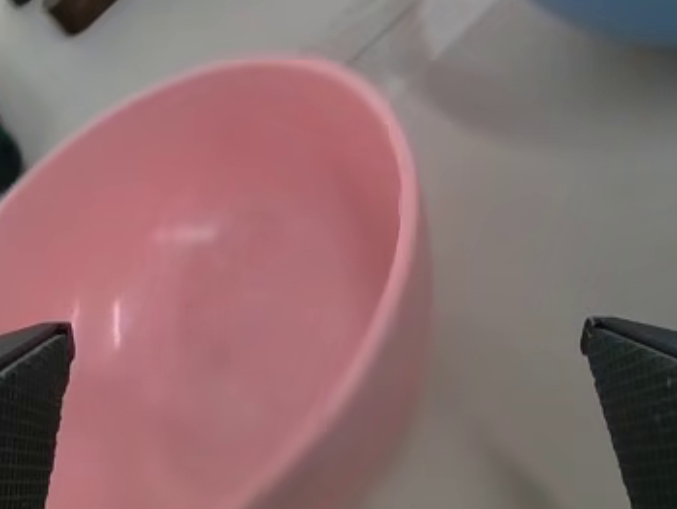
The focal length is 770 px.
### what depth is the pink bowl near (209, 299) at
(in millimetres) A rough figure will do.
231

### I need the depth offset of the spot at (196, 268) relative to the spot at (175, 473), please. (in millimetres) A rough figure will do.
41

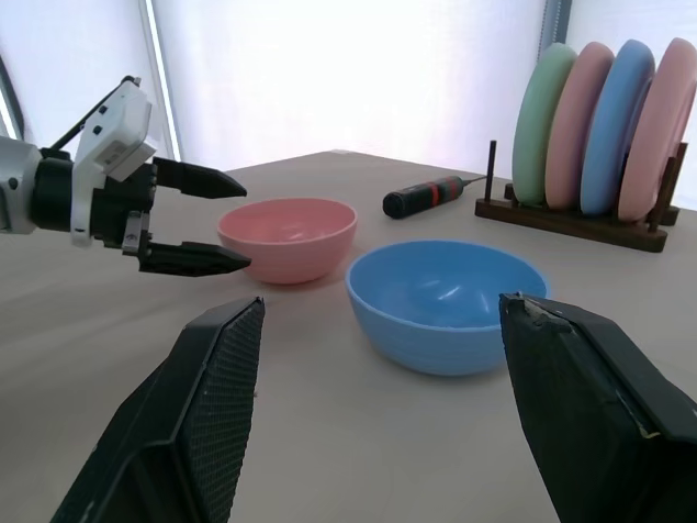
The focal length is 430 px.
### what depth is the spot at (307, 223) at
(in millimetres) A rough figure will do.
474

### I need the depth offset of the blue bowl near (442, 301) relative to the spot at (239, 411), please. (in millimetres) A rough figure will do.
265

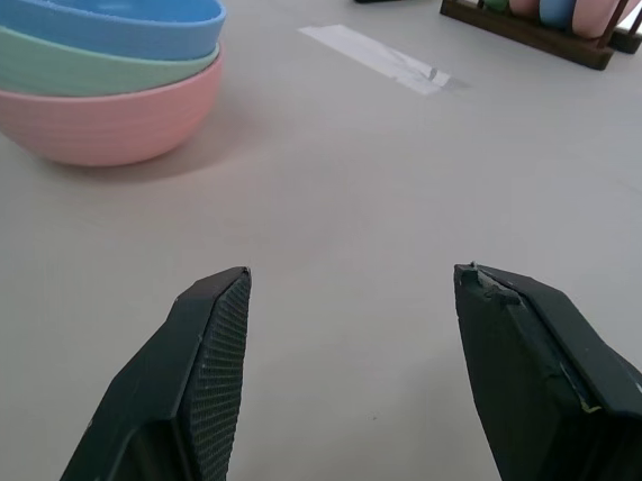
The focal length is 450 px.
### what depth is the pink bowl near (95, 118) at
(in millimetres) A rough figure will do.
197

